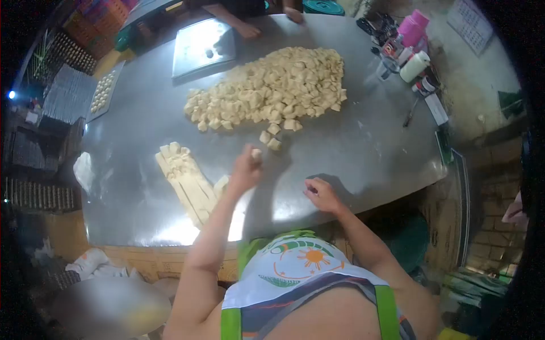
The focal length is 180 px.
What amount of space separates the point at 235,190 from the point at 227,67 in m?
0.60

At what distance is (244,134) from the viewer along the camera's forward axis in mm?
645

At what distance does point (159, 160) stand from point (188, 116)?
0.730ft

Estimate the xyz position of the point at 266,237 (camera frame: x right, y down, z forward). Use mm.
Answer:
(-3, 227, 580)

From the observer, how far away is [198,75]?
2.265ft

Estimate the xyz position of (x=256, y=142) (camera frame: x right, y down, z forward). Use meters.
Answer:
(-0.040, -0.110, 0.625)

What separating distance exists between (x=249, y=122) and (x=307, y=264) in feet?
1.76

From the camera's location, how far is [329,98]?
0.62 m

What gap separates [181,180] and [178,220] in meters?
0.16

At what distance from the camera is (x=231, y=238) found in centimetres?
67.8

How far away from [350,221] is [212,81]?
0.77 m

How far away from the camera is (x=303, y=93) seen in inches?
22.85

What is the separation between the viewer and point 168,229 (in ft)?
2.00

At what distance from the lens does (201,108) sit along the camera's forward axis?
2.089 feet

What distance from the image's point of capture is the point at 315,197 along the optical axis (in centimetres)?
53.5

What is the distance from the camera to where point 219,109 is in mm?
619

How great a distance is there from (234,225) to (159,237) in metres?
0.34

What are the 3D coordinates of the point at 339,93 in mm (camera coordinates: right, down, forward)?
(304, -334, 638)
